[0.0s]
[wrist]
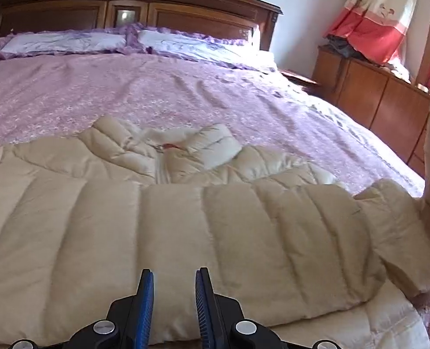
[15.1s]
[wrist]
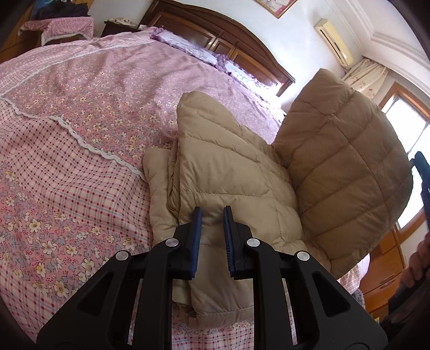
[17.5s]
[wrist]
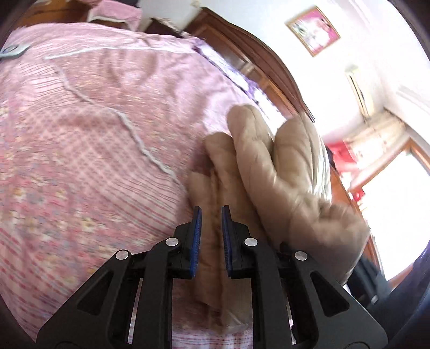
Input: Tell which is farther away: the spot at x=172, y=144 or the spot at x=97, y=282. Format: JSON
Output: {"estimate": "spot at x=172, y=144"}
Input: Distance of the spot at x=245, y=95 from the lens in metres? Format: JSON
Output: {"estimate_m": 1.23}
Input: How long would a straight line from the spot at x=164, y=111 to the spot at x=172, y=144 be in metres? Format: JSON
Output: {"estimate_m": 0.08}
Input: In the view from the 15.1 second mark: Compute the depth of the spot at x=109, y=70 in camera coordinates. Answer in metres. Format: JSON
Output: {"estimate_m": 0.28}
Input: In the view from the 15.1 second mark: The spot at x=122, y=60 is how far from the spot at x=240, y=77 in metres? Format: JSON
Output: {"estimate_m": 1.32}
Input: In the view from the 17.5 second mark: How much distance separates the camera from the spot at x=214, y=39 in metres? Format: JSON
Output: {"estimate_m": 1.44}
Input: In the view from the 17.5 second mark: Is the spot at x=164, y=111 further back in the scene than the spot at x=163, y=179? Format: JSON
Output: {"estimate": true}
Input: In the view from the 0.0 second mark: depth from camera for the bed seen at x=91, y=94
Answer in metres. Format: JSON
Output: {"estimate_m": 0.50}
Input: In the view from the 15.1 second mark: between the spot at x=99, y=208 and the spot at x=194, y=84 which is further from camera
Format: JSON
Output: {"estimate": "spot at x=194, y=84"}
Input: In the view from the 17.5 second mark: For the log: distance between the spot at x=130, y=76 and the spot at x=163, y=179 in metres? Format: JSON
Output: {"estimate_m": 0.22}
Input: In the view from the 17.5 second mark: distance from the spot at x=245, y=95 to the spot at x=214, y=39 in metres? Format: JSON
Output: {"estimate_m": 0.95}
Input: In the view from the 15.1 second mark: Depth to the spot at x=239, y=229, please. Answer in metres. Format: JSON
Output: {"estimate_m": 0.09}
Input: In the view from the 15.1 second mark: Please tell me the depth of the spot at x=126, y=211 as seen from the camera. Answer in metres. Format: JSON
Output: {"estimate_m": 0.13}
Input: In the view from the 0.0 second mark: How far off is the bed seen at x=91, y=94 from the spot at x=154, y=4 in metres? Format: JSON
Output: {"estimate_m": 1.35}
